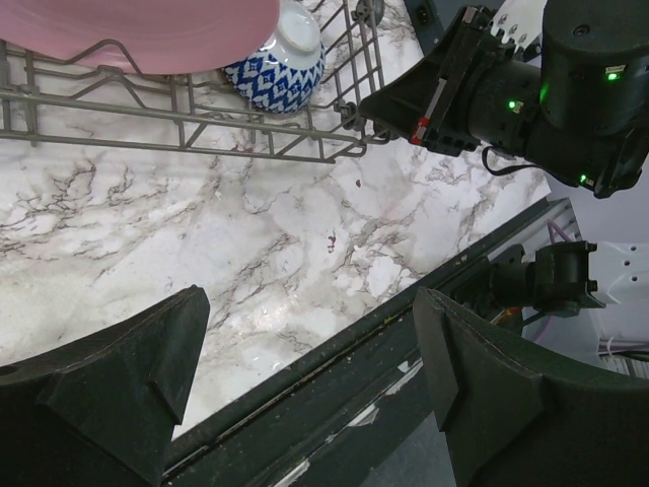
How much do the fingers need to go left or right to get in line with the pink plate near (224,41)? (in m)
left 0.077 m
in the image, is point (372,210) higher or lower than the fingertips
higher
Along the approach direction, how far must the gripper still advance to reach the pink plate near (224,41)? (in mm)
approximately 255 mm
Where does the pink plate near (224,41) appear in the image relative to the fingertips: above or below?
above
